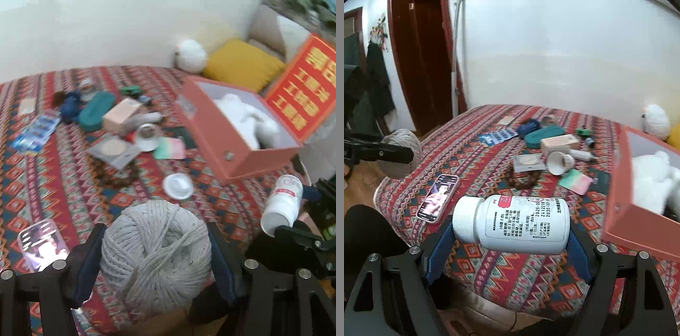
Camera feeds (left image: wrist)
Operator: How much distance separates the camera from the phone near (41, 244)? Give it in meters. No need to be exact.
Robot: The camera is 0.18 m from the phone near (41, 244).
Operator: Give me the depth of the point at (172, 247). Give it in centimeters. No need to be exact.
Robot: It's about 8 cm away.
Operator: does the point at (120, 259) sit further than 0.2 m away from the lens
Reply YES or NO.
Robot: NO.
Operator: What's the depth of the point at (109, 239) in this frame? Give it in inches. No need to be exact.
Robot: The depth is 3 in.
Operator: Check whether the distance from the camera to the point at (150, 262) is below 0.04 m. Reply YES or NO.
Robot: NO.
